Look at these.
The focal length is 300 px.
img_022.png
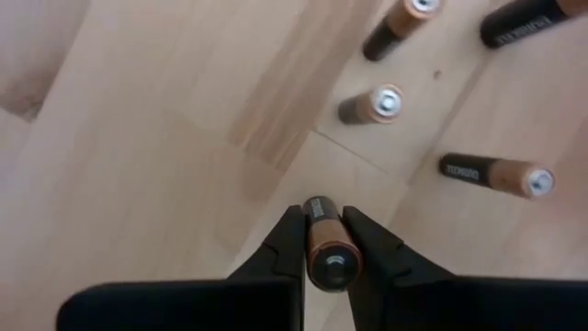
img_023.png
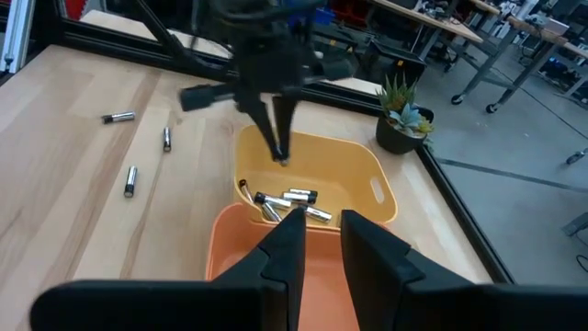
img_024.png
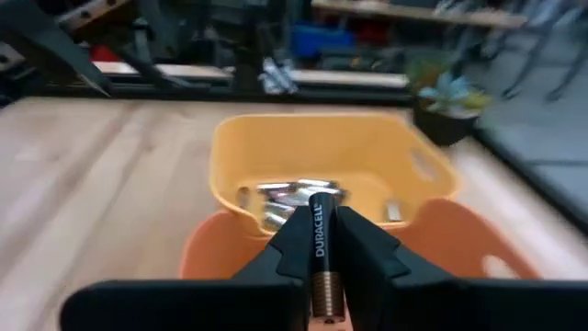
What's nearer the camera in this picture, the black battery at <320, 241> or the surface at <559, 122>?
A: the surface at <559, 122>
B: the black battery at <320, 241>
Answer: B: the black battery at <320, 241>
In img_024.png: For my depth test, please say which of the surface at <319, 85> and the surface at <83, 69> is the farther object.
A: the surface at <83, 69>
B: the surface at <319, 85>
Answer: B: the surface at <319, 85>
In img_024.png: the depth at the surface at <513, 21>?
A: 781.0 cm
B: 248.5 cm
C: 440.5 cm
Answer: B: 248.5 cm
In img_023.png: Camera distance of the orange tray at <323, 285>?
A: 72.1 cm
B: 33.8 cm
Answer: B: 33.8 cm
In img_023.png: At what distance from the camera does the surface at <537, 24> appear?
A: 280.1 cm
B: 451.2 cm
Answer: A: 280.1 cm
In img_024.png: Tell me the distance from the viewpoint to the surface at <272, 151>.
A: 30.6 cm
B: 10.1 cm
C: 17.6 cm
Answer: A: 30.6 cm
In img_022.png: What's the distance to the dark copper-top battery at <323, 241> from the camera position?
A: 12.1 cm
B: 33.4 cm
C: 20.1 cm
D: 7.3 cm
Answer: D: 7.3 cm
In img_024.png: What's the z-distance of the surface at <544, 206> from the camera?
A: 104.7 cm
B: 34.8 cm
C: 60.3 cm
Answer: B: 34.8 cm
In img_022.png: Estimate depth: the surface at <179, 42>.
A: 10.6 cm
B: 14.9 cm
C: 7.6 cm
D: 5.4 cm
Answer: A: 10.6 cm
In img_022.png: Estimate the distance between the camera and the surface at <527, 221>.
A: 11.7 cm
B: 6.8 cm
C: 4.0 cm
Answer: A: 11.7 cm
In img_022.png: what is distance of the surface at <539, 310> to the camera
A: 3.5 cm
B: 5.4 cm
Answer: A: 3.5 cm
